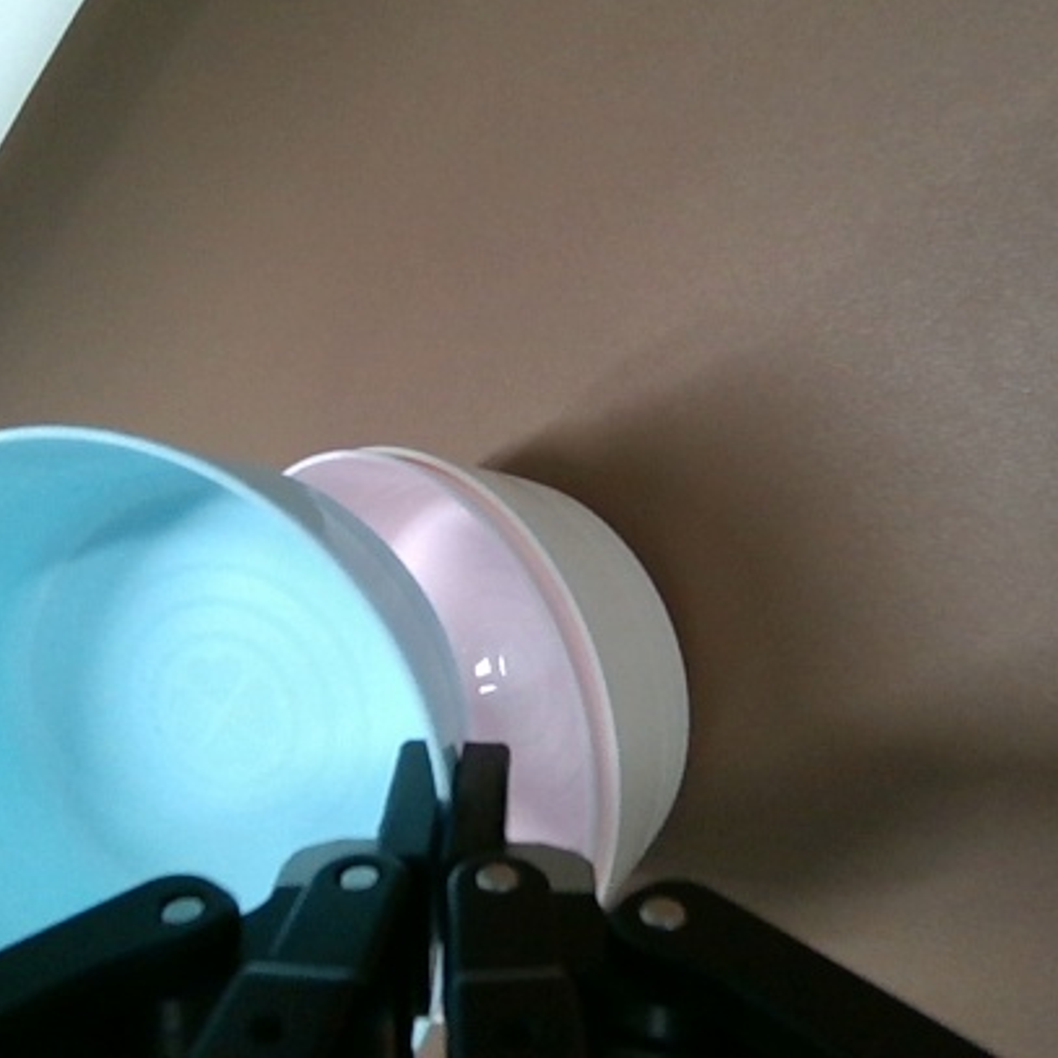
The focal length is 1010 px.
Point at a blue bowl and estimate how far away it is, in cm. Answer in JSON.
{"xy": [79, 695], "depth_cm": 19.6}
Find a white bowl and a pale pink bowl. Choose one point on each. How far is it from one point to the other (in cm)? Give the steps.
White bowl: pixel (645, 648), depth ≈ 20.9 cm
Pale pink bowl: pixel (526, 643), depth ≈ 19.7 cm
Gap in the image plane ≈ 2.5 cm
Depth gap = 20.9 − 19.7 = 1.2 cm
Straight-line distance = √(gap in the image plane² + depth gap²) = √(2.5² + 1.2²) = 2.8 cm
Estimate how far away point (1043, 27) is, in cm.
17.8
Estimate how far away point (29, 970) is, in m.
0.10
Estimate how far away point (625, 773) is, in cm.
18.9
